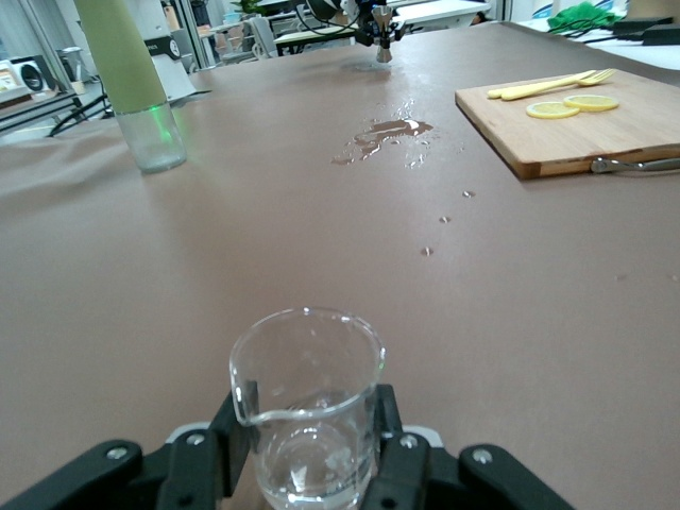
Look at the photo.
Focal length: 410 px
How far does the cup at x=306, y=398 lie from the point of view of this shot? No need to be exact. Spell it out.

Seven inches

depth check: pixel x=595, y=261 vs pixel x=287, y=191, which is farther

Pixel x=287, y=191

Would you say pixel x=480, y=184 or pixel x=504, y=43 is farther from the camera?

Pixel x=504, y=43

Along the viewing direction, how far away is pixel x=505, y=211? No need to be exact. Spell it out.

Thirteen inches

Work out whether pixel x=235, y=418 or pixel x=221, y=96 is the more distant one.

Pixel x=221, y=96

